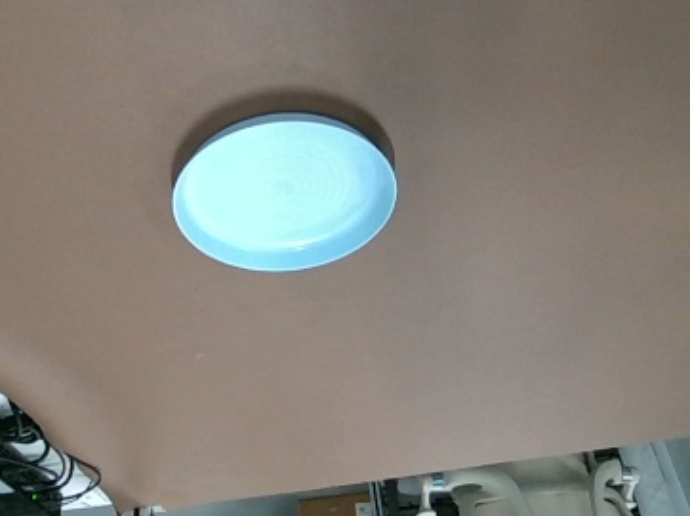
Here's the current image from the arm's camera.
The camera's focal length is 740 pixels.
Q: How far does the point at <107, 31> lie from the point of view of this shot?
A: Its depth is about 478 mm.
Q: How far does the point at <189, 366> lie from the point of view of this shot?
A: Its depth is about 832 mm.
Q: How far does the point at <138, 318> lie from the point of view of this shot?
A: Its depth is about 746 mm.
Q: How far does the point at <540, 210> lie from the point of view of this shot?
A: Its depth is about 686 mm.
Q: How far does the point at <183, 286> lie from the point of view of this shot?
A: Its depth is about 710 mm.
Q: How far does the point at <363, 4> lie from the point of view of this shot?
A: Its depth is about 492 mm.
